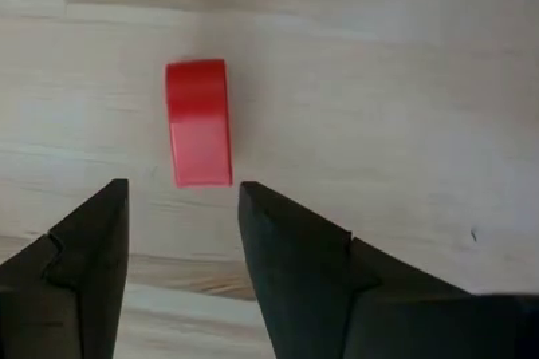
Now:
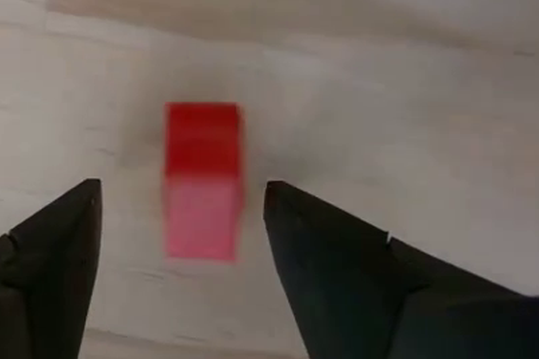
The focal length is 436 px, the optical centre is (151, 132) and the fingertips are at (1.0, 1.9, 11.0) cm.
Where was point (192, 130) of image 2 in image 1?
[187, 85]
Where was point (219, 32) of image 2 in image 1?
[209, 4]
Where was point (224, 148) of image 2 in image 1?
[214, 96]
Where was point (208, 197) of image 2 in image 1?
[204, 137]
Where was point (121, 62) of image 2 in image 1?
[131, 37]
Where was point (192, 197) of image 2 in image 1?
[191, 139]
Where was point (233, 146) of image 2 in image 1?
[222, 94]
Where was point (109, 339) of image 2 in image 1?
[144, 260]
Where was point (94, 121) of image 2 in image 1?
[113, 87]
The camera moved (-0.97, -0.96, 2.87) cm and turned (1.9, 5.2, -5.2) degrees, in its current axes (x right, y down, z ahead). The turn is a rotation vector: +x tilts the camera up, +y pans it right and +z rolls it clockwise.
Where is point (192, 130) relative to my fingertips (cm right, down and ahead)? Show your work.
In image 1: (187, 85)
Lens distortion: small
With the camera's turn undone = (187, 85) rotated by (-1.9, -5.2, 5.2) degrees = (151, 101)
Shift in x = 151 − 192 = -41 px
Pixels from centre = 151 − 151 = 0 px
Depth = (focal length × move right − pixels from centre × move ahead) ÷ shift = (436 × (-0.97) − 0 × 2.87) ÷ (-41) = (-422.92 − 0) ÷ (-41) = -422.92 ÷ (-41) = 10.3 cm
Right of the camera = (x − centre x) × depth ÷ focal length = (192 − 151) × 10.3 ÷ 436 = 1.0 cm
Down from the camera = (y − centre y) × depth ÷ focal length = (130 − 132) × 10.3 ÷ 436 = 0.0 cm
Offset = (right, down, depth) − fingertips = (1.0, 0.0, 10.3) − (1.0, 1.9, 11.0) = (0.0, -1.9, -0.7) cm
Between the fingers? no
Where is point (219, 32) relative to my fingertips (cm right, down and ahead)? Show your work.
In image 1: (209, 4)
Lens distortion: small
With the camera's turn undone = (209, 4) rotated by (-1.9, -5.2, 5.2) degrees = (179, 25)
Shift in x = 179 − 219 = -40 px
Pixels from centre = 179 − 151 = 28 px
Depth = (focal length × move right − pixels from centre × move ahead) ÷ shift = (436 × (-0.97) − 28 × 2.87) ÷ (-40) = (-422.92 − 80.36) ÷ (-40) = -503.28 ÷ (-40) = 12.6 cm
Right of the camera = (x − centre x) × depth ÷ focal length = (219 − 151) × 12.6 ÷ 436 = 2.0 cm
Down from the camera = (y − centre y) × depth ÷ focal length = (32 − 132) × 12.6 ÷ 436 = -2.9 cm
Offset = (right, down, depth) − fingertips = (2.0, -2.9, 12.6) − (1.0, 1.9, 11.0) = (1.0, -4.8, 1.6) cm
Between the fingers? no
